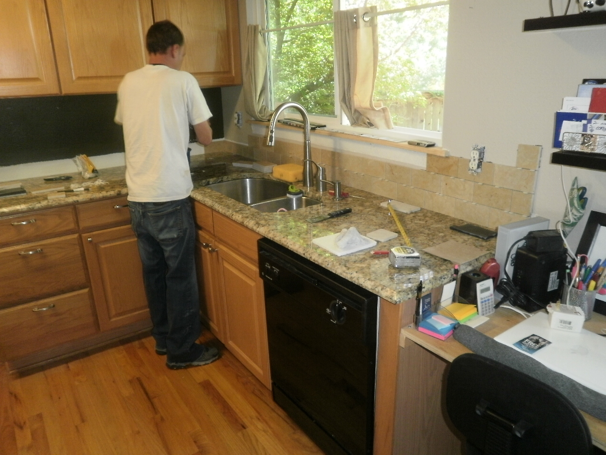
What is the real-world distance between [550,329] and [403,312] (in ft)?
1.31

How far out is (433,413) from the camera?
1600 mm

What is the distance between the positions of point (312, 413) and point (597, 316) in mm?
1078

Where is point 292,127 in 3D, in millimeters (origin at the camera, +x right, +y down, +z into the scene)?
(-59, -575, 2660)

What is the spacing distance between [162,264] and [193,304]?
0.27 metres

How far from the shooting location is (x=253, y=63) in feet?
9.27

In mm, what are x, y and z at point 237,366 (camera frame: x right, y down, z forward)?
(-348, 735, 2447)

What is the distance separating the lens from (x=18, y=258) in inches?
89.5

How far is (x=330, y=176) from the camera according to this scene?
2.50 m

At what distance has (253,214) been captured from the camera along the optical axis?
1.98 metres

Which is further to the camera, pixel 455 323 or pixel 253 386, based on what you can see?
pixel 253 386

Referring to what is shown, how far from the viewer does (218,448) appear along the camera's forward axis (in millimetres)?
1937

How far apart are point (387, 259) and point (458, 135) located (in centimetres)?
66

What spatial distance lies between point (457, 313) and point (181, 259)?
4.58 ft

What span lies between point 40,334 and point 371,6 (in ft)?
7.62

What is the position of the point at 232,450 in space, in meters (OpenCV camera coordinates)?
(-0.29, 0.93, 1.93)

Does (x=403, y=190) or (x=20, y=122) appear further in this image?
(x=20, y=122)

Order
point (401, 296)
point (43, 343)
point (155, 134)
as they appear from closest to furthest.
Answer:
point (401, 296) < point (155, 134) < point (43, 343)

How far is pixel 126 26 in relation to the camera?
2492 millimetres

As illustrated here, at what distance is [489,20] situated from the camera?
1.62m

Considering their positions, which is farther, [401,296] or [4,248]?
[4,248]

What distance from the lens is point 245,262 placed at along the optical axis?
2.05 metres

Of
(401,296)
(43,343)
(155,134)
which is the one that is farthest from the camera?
(43,343)
